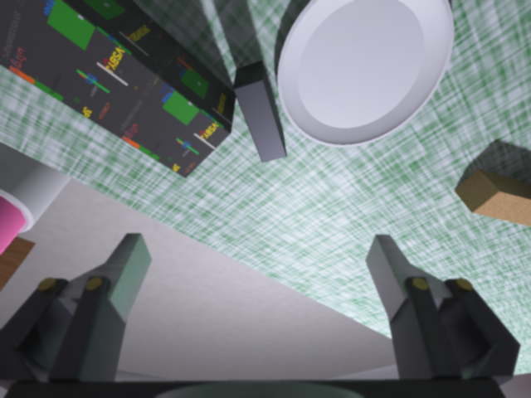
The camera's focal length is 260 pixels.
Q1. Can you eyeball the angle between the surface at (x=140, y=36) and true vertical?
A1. Around 0 degrees

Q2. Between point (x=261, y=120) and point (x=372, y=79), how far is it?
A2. Around 9.9 cm

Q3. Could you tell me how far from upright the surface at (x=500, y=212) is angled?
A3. Around 90 degrees

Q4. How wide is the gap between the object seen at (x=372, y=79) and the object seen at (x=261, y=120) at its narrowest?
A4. Around 0.5 cm

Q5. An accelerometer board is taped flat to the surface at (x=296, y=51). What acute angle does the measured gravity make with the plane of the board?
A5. Around 66 degrees

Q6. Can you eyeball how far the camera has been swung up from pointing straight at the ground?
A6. Around 44 degrees

